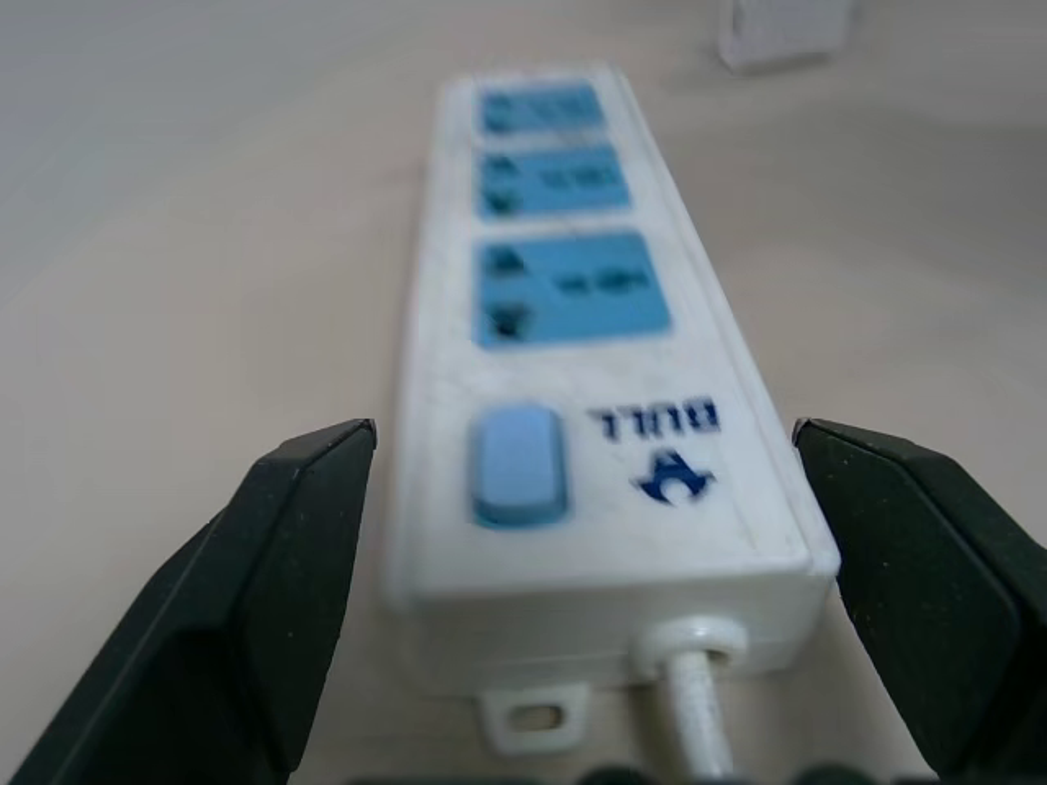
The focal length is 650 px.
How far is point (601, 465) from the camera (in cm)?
8.9
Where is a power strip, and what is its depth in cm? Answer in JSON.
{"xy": [609, 524], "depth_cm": 8.2}
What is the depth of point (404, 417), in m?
0.102
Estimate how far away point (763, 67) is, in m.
0.261
